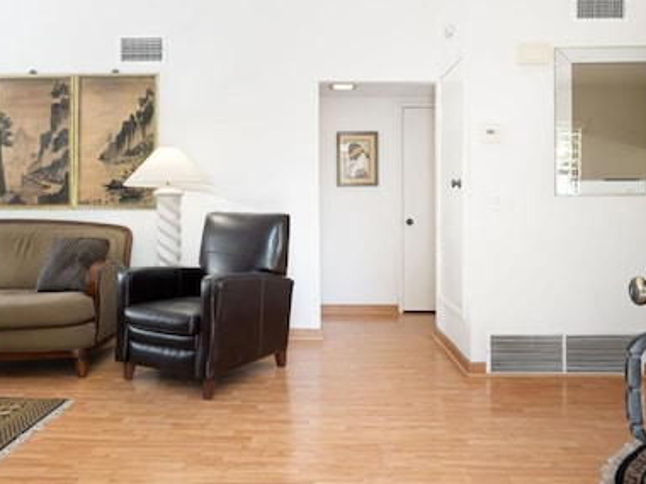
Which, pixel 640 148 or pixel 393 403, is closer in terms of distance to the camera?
pixel 393 403

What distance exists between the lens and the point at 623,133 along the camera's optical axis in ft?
12.7

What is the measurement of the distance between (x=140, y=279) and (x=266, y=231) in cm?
84

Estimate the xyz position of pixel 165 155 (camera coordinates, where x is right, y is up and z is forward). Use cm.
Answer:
(-106, 58, 409)

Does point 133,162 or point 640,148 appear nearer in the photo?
point 640,148

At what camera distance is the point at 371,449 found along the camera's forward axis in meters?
2.59

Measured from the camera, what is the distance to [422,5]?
15.6 feet

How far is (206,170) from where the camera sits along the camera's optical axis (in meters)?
4.70

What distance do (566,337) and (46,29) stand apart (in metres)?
4.25

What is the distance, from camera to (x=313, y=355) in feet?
14.0

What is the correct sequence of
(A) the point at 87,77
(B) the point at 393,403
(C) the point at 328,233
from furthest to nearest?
(C) the point at 328,233 > (A) the point at 87,77 > (B) the point at 393,403

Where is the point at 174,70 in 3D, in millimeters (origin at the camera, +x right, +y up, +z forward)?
(-1142, 1314, 4647)

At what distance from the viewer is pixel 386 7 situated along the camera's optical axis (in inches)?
187

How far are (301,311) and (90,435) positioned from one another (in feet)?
7.63

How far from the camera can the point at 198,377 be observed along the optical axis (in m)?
3.19

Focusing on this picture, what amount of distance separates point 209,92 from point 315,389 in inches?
96.6

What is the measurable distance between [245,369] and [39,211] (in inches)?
83.4

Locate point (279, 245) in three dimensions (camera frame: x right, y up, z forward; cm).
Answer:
(-28, -2, 384)

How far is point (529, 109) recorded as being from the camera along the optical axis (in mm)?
3858

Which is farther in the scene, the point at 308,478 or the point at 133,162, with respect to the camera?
the point at 133,162

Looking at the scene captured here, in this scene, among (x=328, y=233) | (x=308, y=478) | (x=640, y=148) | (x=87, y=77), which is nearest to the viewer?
(x=308, y=478)

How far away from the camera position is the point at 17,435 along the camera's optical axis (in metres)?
2.58

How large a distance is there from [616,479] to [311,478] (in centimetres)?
108
